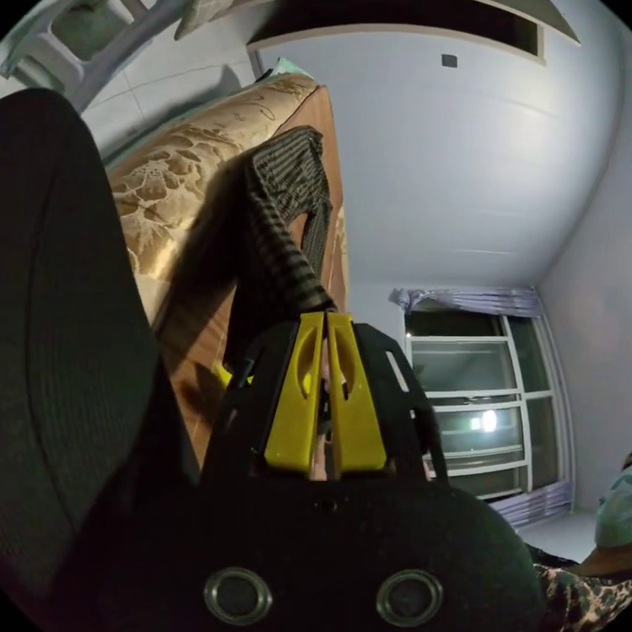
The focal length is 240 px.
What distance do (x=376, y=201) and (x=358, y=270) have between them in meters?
1.201

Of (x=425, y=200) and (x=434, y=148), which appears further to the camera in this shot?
(x=425, y=200)

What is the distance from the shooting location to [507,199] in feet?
6.620

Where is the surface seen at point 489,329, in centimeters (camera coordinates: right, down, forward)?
(271.1, 20.3, 311.3)

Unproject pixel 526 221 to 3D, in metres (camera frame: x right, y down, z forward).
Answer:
(2.685, -1.234, 2.174)

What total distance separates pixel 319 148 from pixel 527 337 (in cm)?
400.4

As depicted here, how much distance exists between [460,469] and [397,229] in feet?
10.163

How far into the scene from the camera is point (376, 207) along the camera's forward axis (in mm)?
2448

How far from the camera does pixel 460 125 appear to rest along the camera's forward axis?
4.917ft

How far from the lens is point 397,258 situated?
10.278 ft

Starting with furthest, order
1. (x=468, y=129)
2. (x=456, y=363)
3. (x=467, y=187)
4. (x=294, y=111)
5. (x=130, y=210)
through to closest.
(x=456, y=363) > (x=467, y=187) > (x=468, y=129) > (x=294, y=111) > (x=130, y=210)

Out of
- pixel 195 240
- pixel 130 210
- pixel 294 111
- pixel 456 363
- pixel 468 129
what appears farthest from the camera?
pixel 456 363

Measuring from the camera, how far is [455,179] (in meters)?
1.995

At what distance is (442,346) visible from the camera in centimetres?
316.6

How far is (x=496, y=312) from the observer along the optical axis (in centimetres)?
304.3

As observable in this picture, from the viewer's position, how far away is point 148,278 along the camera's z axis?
0.235 meters

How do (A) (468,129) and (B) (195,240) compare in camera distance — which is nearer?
(B) (195,240)

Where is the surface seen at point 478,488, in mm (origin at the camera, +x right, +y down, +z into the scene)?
(2000, 2156, 2049)

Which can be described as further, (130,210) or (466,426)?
(466,426)

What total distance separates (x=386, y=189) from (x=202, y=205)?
2424 mm

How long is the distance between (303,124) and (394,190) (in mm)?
1833

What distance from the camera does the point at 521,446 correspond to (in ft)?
7.003

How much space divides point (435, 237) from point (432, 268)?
0.605 meters
